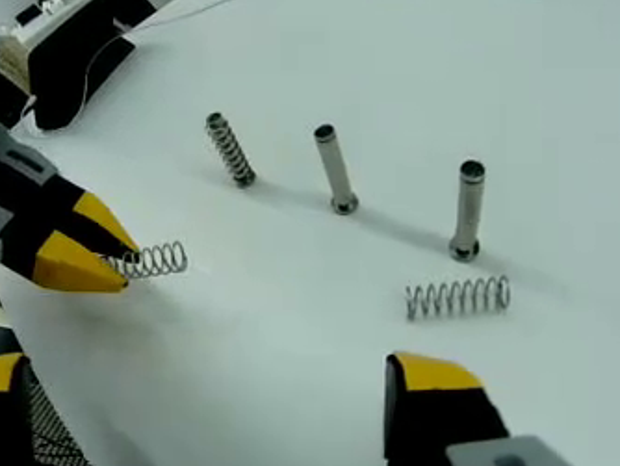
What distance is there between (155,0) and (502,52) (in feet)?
13.24

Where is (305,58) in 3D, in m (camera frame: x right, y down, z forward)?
(0.001, -0.175, 0.369)

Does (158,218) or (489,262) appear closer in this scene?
(489,262)

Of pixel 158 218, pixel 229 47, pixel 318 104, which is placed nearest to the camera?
pixel 158 218

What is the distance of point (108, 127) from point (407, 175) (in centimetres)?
34.8

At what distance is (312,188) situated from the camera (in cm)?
25.7

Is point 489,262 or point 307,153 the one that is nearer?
point 489,262

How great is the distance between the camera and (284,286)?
0.22 meters

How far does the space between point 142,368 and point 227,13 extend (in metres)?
0.54

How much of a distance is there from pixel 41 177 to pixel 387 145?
0.726ft

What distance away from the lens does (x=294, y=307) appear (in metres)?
0.21

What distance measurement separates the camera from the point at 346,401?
0.554 ft

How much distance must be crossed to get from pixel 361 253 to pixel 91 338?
17.6cm

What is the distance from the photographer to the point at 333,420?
6.48 inches

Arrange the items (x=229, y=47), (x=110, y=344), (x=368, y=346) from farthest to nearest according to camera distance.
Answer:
(x=229, y=47) > (x=110, y=344) > (x=368, y=346)

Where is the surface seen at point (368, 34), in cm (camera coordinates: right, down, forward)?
(7.0, -20.1, 36.9)

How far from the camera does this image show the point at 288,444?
0.16 metres

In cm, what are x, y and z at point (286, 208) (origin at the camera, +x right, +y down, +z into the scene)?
(-1.5, -1.5, 25.2)

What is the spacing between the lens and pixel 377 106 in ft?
0.96

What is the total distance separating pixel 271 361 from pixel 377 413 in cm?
6.0

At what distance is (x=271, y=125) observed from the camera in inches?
12.34

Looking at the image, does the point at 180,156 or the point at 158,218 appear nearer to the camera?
the point at 158,218

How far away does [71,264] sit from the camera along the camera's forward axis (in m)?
0.16
